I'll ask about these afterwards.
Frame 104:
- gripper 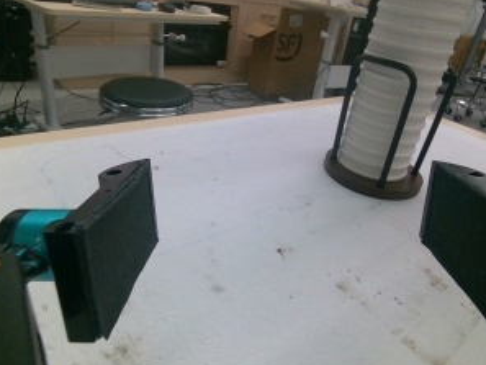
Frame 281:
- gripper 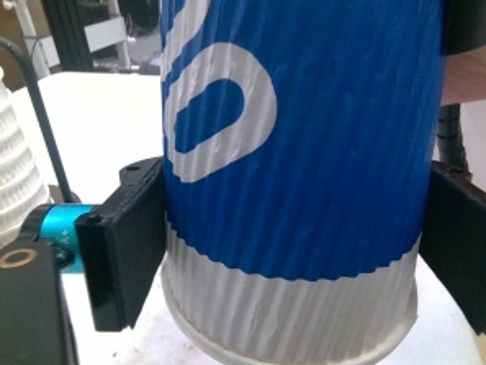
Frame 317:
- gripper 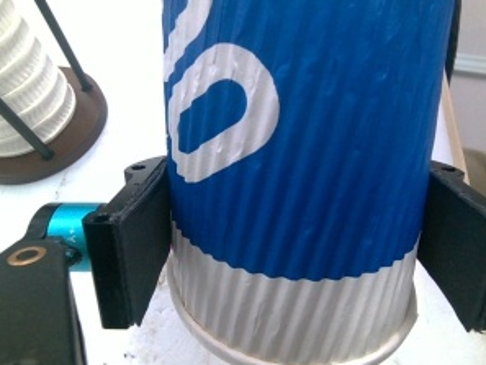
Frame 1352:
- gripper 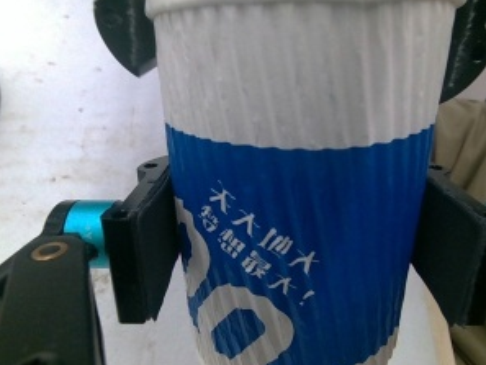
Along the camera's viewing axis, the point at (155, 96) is 0.230 metres out.
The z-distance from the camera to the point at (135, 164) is 0.213 metres.
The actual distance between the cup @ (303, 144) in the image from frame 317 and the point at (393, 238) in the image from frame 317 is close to 0.026 metres.
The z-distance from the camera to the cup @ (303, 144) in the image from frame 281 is 0.060 metres.
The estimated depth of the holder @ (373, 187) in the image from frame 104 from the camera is 0.350 metres.
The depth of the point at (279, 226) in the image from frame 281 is 0.066 metres.
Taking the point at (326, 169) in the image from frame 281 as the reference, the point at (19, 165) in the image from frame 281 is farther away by 0.161 metres.
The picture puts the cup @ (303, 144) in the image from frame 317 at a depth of 0.059 metres.
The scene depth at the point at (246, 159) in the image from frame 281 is 0.063 metres.
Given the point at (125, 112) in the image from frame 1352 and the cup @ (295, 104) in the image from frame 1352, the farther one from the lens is the point at (125, 112) in the image from frame 1352.
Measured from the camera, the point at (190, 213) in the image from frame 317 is 0.073 metres away.
